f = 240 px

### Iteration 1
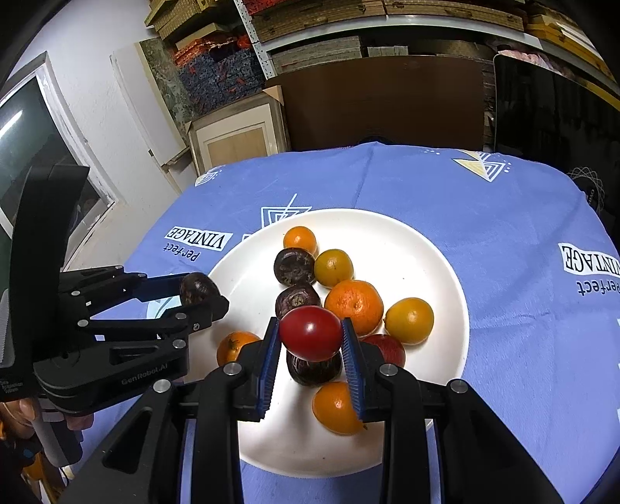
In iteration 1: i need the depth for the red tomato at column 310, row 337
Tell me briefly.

Looks like 4.1 in.

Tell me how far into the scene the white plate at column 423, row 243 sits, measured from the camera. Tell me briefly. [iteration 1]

Around 7.9 in.


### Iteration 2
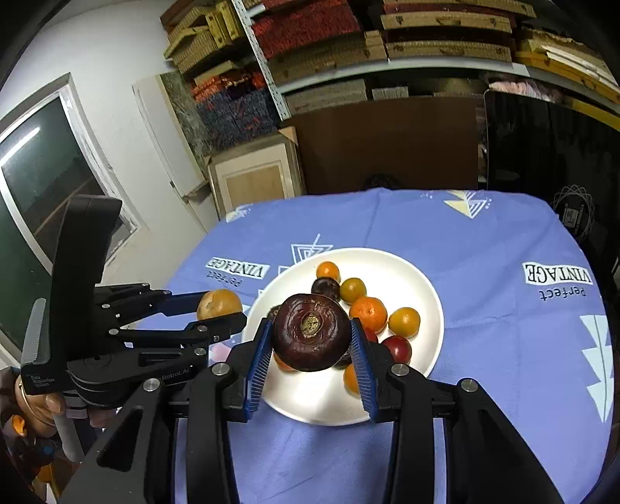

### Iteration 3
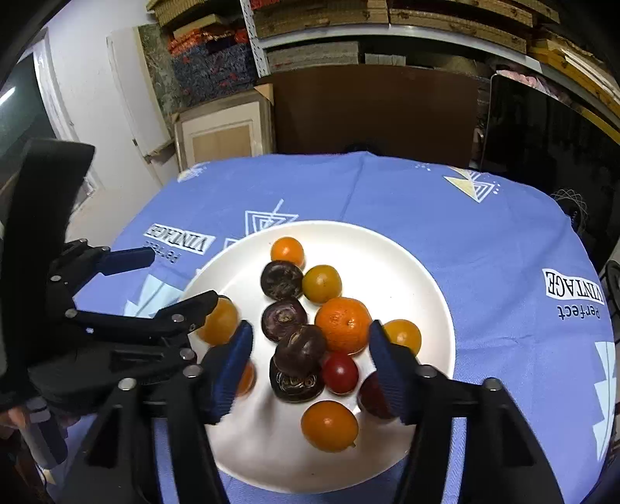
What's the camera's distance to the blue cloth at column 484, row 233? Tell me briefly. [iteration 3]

About 9.8 in from the camera.


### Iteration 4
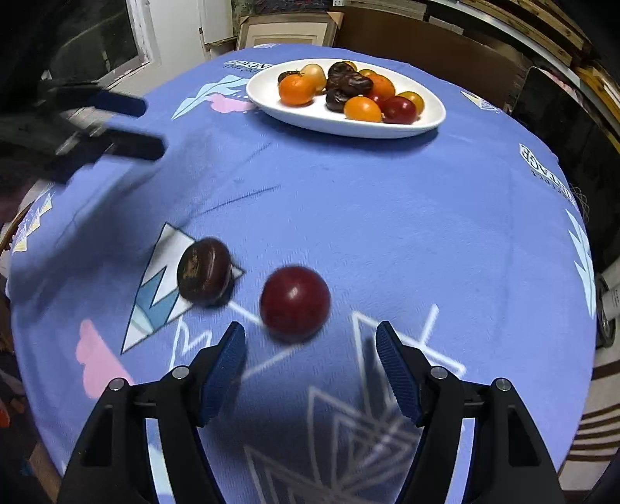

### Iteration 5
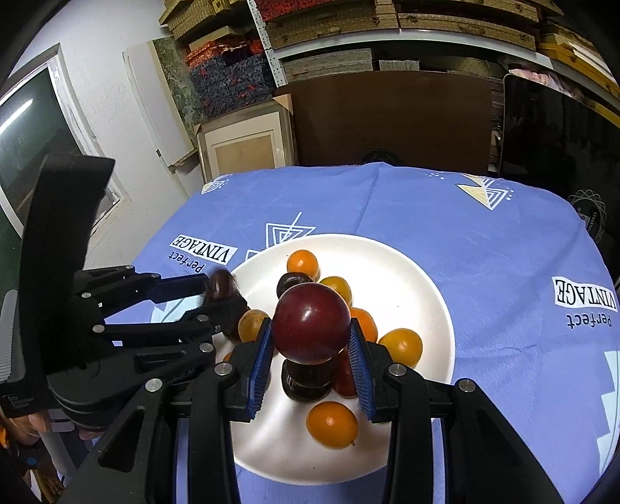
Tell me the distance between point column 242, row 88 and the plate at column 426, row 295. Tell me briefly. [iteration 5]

51.1 in or so.

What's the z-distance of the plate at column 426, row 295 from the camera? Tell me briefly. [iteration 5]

Depth: 7.9 in.

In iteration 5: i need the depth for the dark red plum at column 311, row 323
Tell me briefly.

Around 3.9 in.

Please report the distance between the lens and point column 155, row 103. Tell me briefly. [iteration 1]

Depth: 35.0 in.

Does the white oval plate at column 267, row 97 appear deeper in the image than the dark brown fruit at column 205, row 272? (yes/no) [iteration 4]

yes

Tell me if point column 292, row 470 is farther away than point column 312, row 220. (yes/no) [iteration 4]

no

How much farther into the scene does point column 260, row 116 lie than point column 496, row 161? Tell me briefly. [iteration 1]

Around 24.5 in, I think.

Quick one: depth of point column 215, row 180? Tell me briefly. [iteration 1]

About 19.7 in.

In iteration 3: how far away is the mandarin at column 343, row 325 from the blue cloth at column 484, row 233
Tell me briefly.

Estimated: 9.2 in.

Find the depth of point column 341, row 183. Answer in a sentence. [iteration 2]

It's about 43.4 in away.

